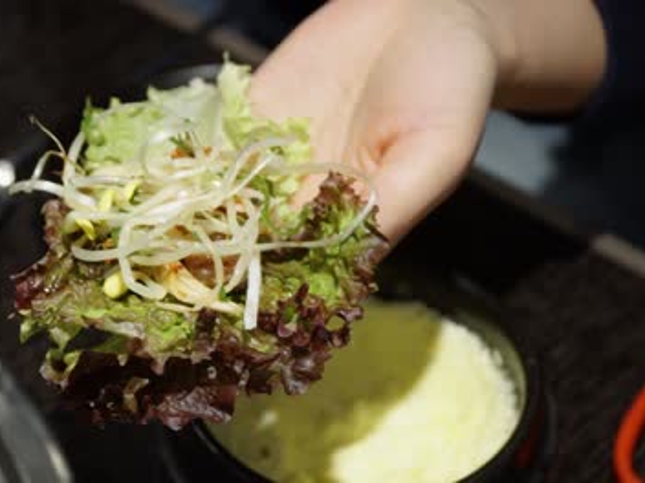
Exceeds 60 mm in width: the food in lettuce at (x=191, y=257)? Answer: yes
